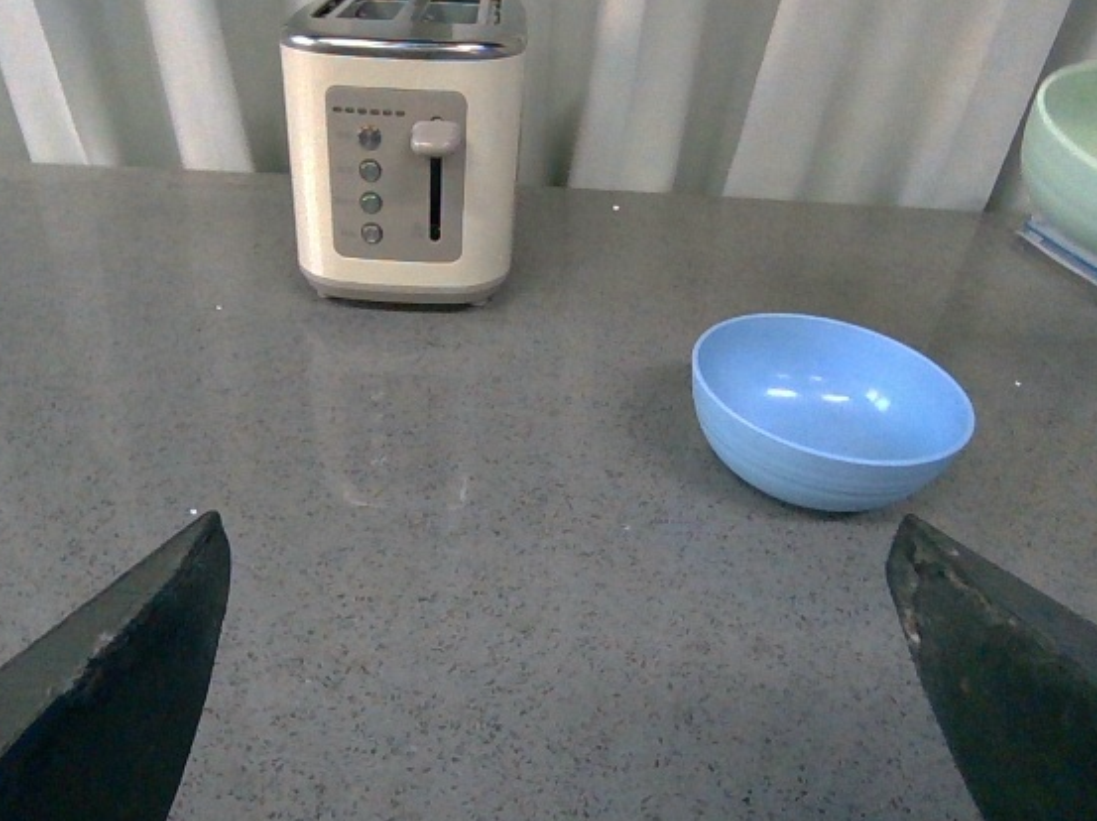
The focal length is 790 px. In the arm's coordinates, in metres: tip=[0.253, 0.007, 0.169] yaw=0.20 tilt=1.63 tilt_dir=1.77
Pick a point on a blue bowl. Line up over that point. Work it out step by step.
Blue bowl: pixel (824, 413)
Spot straight below the gripper: below the picture
Gap right in the picture ≈ 0.189 m
Gap up in the picture ≈ 0.303 m
Picture right, in the arm's axes = (cos(yaw), sin(yaw)) = (cos(0.20), sin(0.20)) = (0.980, 0.199)
Picture up, in the arm's axes = (-sin(yaw), cos(yaw)) = (-0.199, 0.980)
Move = gap right · picture right + gap up · picture up = 0.189 · (0.980, 0.199) + 0.303 · (-0.199, 0.980) = (0.125, 0.335) m
Target = tip + move = (0.253, 0.007) + (0.125, 0.335) = (0.378, 0.342) m
Length of the move = √(0.125² + 0.335²) = 0.358 m
Lined up before moving (within 0.02 m)? 0.358 ≥ 0.02, so no
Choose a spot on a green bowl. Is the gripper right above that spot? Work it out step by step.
Green bowl: pixel (1066, 151)
Spot straight below the gripper: below the picture
Gap right in the picture ≈ 0.243 m
Gap up in the picture ≈ 0.262 m
Picture right, in the arm's axes = (cos(yaw), sin(yaw)) = (cos(0.20), sin(0.20)) = (0.980, 0.199)
Picture up, in the arm's axes = (-sin(yaw), cos(yaw)) = (-0.199, 0.980)
Move = gap right · picture right + gap up · picture up = 0.243 · (0.980, 0.199) + 0.262 · (-0.199, 0.980) = (0.186, 0.305) m
Target = tip + move = (0.253, 0.007) + (0.186, 0.305) = (0.439, 0.312) m
Length of the move = √(0.186² + 0.305²) = 0.357 m
Lined up (within 0.02 m)? 0.357 ≥ 0.02, so no
